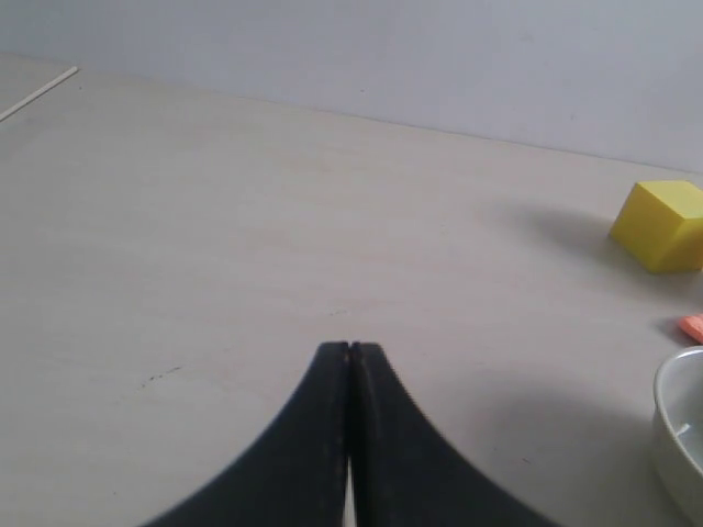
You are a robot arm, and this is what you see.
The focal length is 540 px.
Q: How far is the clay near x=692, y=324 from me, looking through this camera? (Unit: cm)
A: 40.5 cm.
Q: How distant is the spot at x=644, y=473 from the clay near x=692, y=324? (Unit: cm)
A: 14.9 cm.
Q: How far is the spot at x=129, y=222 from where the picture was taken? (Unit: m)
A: 0.427 m.
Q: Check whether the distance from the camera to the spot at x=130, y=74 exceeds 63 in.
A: No.
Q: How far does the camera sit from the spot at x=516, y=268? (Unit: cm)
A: 45.0 cm.
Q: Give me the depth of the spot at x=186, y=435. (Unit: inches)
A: 11.3 in.
